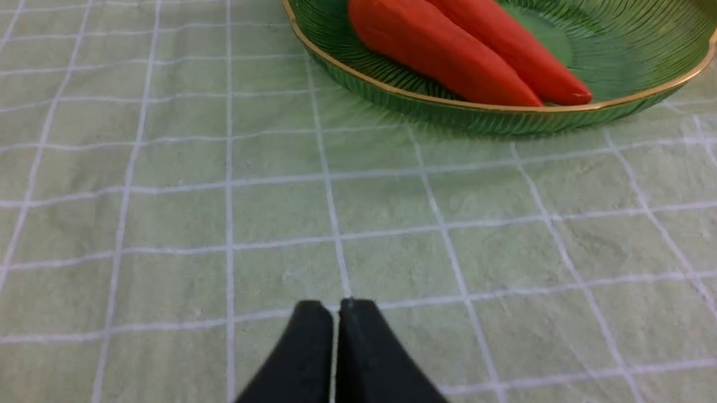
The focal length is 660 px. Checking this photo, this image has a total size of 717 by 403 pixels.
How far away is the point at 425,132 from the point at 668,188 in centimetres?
11.9

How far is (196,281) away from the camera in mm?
278

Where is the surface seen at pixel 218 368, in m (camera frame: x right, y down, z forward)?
(-0.053, 0.063, 0.249)

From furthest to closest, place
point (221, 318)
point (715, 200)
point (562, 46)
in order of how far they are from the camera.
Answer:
point (562, 46) > point (715, 200) > point (221, 318)

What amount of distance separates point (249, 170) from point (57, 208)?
0.092 metres

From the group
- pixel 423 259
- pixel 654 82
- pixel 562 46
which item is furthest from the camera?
pixel 562 46

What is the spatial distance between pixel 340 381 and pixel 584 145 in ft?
0.907

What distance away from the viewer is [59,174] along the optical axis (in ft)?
1.060

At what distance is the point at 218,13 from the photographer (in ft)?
1.456

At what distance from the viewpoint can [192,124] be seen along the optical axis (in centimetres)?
35.5

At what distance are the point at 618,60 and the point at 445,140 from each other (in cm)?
13.4

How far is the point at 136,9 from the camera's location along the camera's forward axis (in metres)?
0.446

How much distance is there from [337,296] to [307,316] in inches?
6.63

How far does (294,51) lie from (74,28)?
14.8 centimetres

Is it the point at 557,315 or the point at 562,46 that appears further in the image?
the point at 562,46

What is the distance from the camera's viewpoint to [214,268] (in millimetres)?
284

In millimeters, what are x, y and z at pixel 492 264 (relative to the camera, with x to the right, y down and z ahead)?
(58, 27, 291)

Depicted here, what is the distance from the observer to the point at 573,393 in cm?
24.8

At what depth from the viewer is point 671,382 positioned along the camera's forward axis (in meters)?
0.253

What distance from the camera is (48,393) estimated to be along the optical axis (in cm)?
23.9

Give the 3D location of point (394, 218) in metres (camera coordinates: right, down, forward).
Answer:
(0.017, 0.008, 0.309)

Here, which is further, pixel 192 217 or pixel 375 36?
pixel 375 36

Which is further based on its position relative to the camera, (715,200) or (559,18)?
(559,18)
